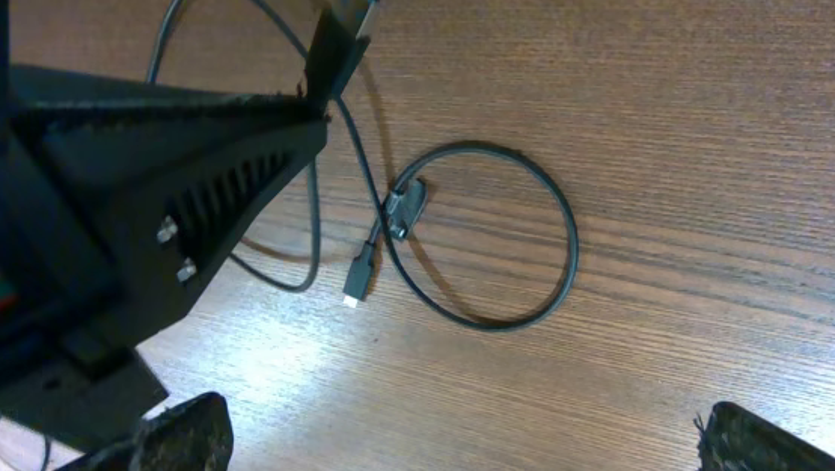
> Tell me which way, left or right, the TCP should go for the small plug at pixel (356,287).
It's left for the small plug at pixel (356,287).
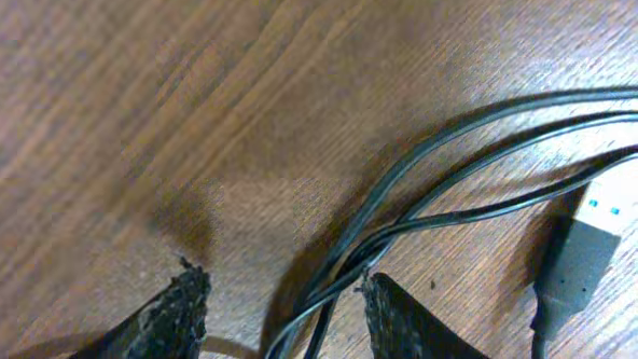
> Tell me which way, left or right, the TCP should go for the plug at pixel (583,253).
It's right for the plug at pixel (583,253).
